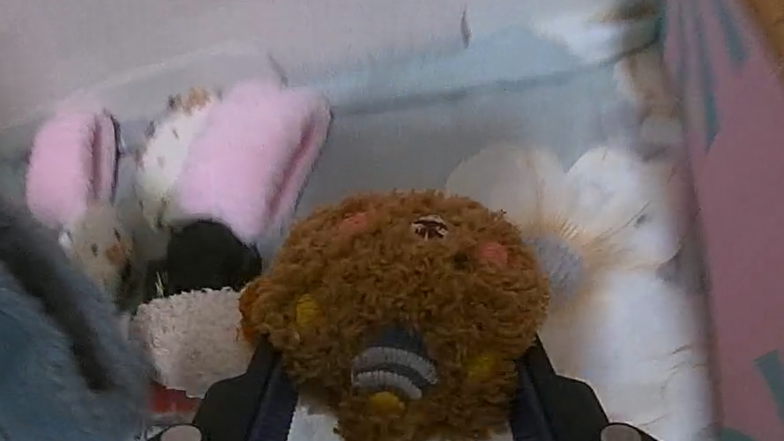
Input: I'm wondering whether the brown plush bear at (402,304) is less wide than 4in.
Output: Yes.
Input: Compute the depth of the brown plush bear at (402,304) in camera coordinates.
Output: It's roughly 9.9cm from the lens.
